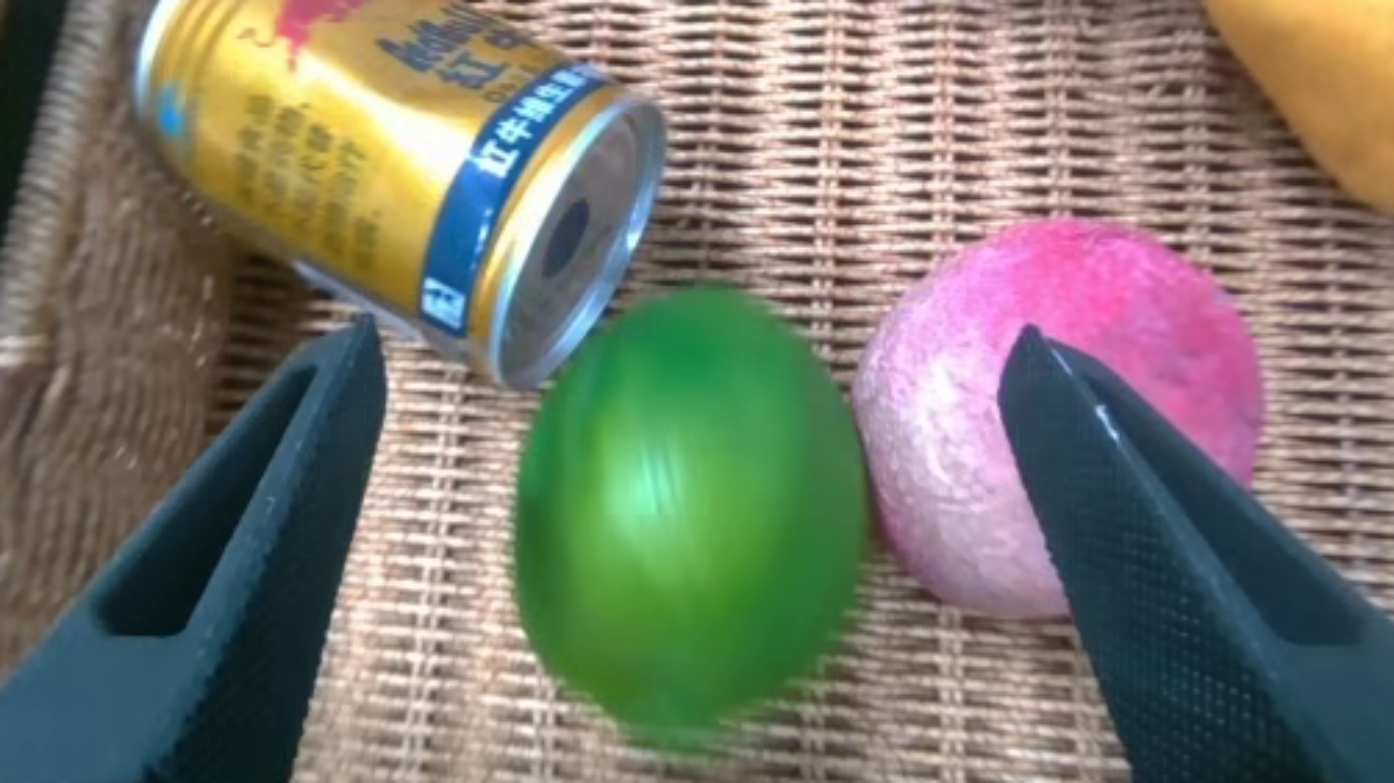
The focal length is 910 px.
To move the pink-red peach to the centre of the picture, should it be slid right or left?
left
Which half of the frame is the better place to drop a tool that must not touch the yellow fruit at 1381,45, right or left?
left
For a loop over y counting down from height-1 in top-left-origin pixel coordinates, which is reached first, the round green lime or the yellow fruit at 1381,45?
the round green lime
If a zoomed-in crop is centered on the round green lime and I want it on the yellow fruit at 1381,45 instead, which way do I slide the crop, left or right?
right
If you scatter-plot the objects' pixel coordinates on matplotlib's default y-up axes without inverting them, which of the yellow fruit at 1381,45 or the round green lime is plotted lower?
the yellow fruit
If x runs from the photo's left edge rightward, is the round green lime's x minus the pink-red peach's x negative?
yes
